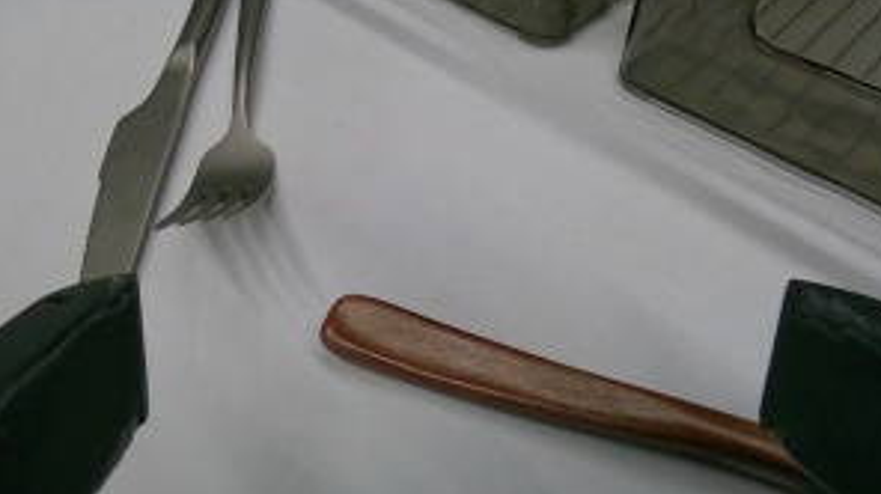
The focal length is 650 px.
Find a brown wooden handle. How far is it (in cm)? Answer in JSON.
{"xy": [385, 337], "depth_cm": 14.8}
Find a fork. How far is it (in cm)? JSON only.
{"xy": [230, 185], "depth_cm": 18.4}
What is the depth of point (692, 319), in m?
0.152
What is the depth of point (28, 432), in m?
0.062
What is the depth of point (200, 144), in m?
0.200
